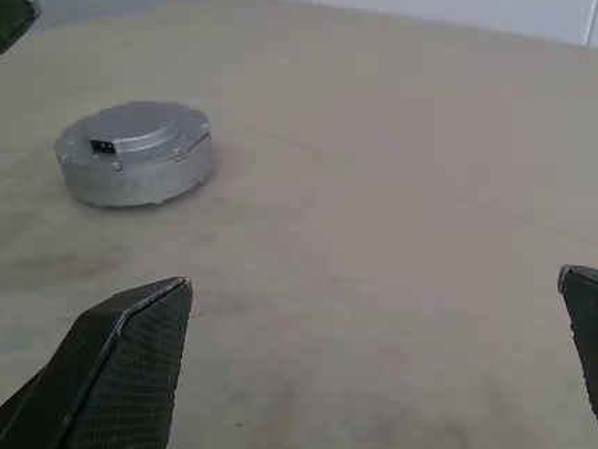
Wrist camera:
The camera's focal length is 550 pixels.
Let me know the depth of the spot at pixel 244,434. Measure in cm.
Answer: approximately 19.1 centimetres
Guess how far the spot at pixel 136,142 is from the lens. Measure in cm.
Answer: approximately 31.4 centimetres
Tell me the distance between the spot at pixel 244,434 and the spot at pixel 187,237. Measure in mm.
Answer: approximately 134 millimetres
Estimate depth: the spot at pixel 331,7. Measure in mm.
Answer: approximately 806 millimetres
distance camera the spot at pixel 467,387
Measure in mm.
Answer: approximately 200 millimetres
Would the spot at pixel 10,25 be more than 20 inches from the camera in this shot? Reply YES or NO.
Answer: NO
